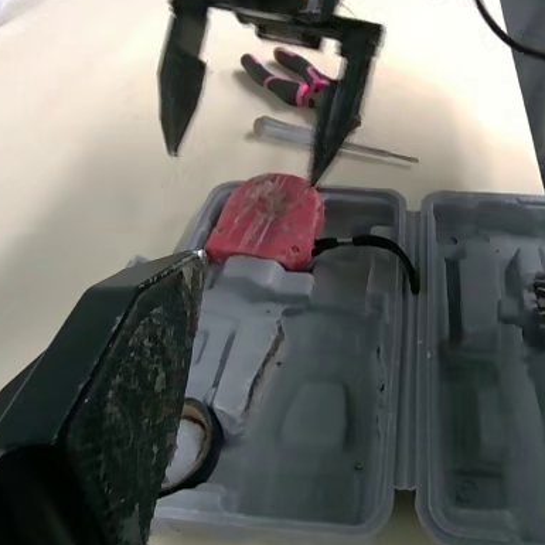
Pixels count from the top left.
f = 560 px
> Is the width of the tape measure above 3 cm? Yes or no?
yes
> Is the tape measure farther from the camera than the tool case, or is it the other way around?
tape measure
